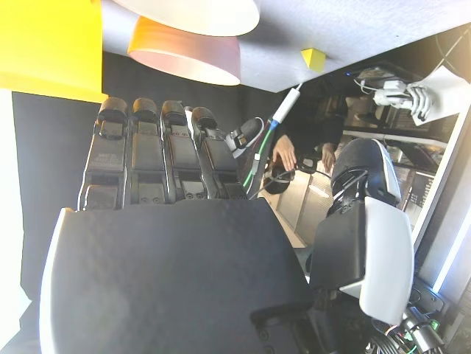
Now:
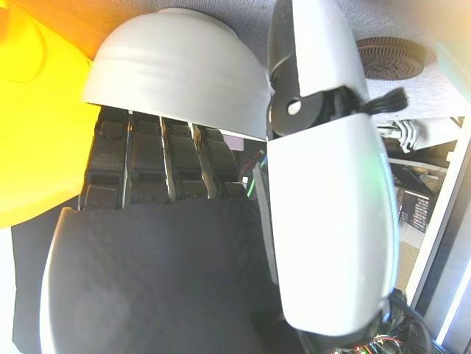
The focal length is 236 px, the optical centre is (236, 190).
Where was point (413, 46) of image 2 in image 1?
out of view
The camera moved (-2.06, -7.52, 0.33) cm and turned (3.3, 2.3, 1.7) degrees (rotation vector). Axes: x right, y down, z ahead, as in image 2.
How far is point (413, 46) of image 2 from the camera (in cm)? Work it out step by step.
In image 1: out of view, so can't triangulate
Estimated depth ≈ 11.1 cm
